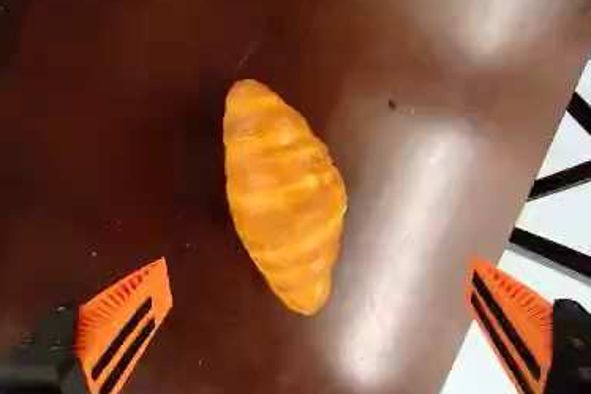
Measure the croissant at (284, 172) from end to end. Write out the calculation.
Real size ≈ 12.6 cm
Edges: (280, 98), (293, 310)
Apparent size = sqrt((293 - 280)^2 + (310 - 98)^2) = 212 px
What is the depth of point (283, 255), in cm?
20.8
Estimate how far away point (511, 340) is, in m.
0.139
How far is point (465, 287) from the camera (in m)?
0.310
